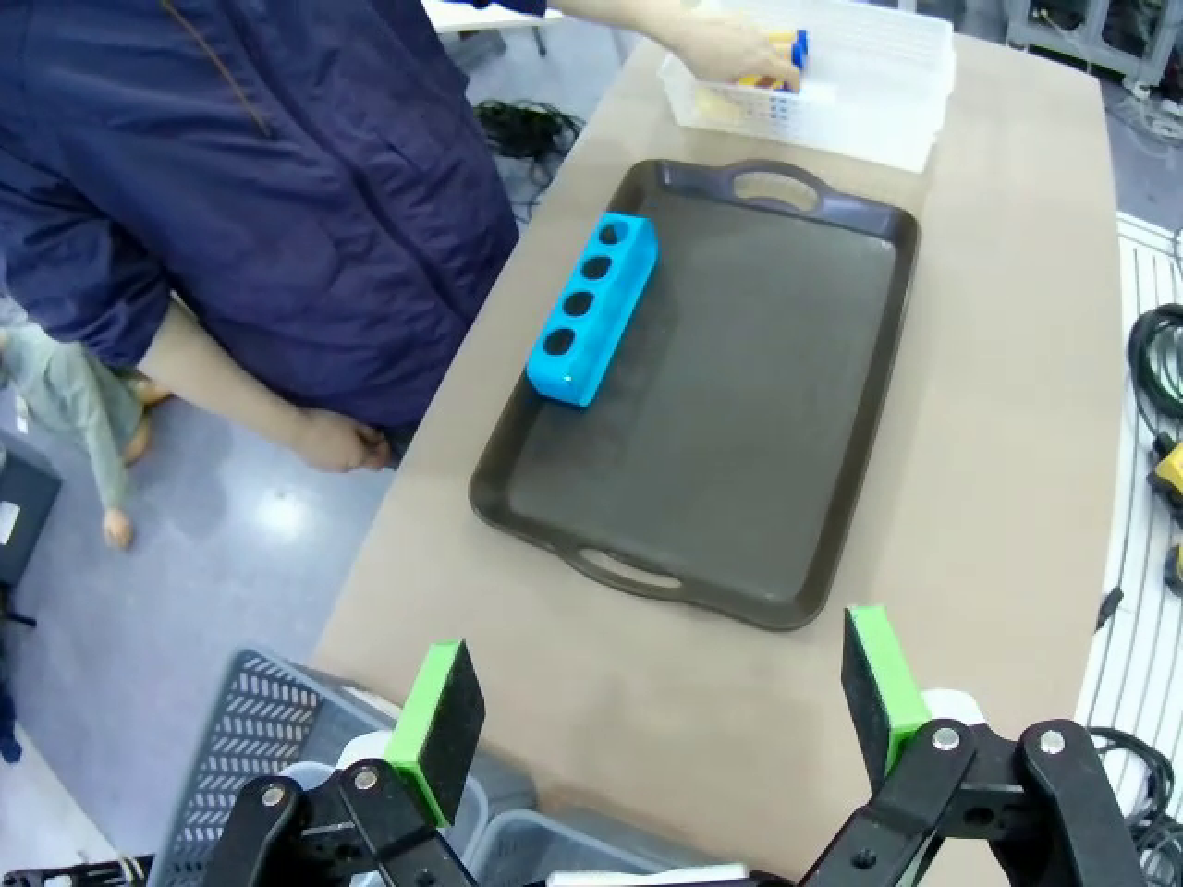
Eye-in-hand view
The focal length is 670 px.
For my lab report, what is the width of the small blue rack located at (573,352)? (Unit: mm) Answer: 63
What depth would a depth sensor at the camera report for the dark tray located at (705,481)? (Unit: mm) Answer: 515
